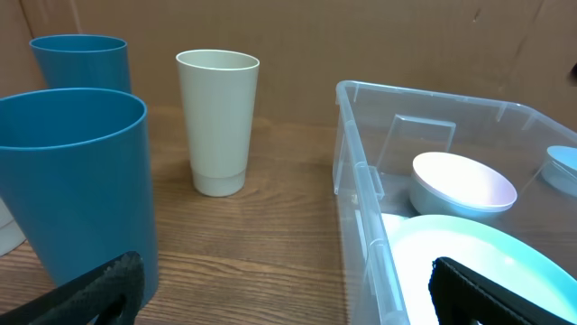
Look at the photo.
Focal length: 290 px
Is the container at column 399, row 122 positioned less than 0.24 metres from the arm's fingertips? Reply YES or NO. NO.
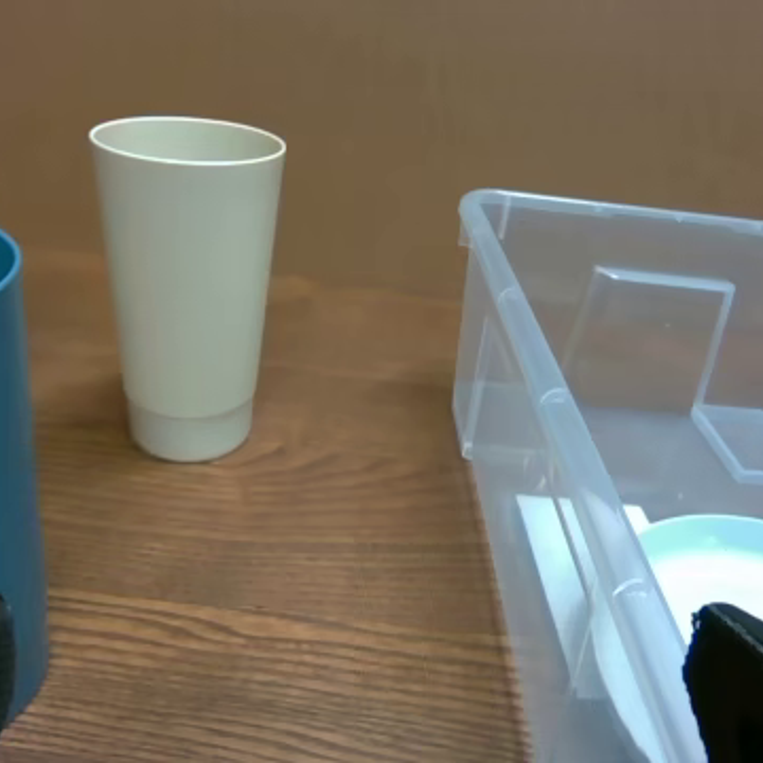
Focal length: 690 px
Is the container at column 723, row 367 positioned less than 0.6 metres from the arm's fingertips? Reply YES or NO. YES.
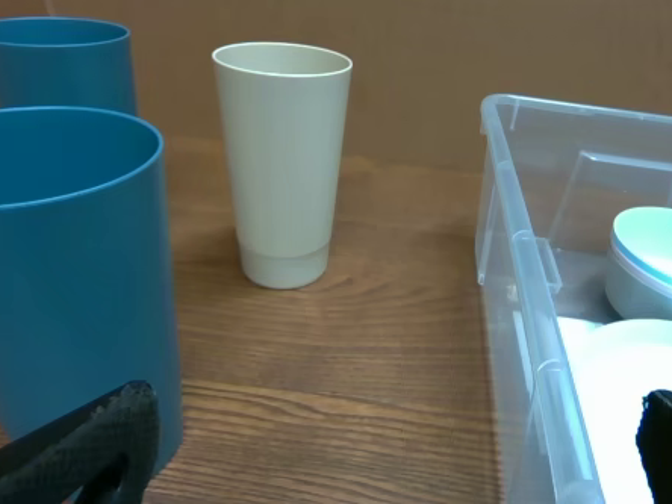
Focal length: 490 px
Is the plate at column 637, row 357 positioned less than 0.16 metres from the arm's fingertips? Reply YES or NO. NO.
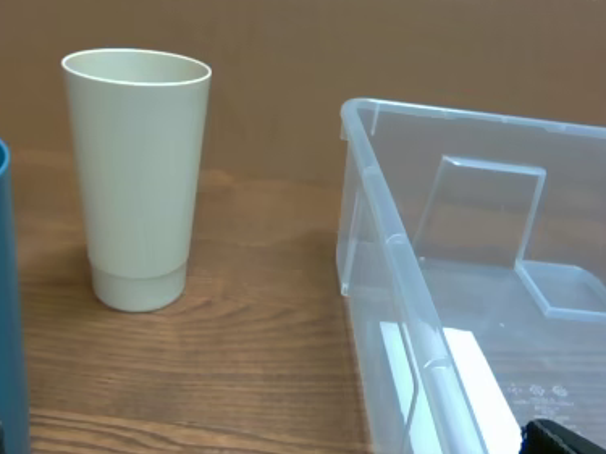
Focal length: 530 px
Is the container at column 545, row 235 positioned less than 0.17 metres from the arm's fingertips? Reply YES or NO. NO.
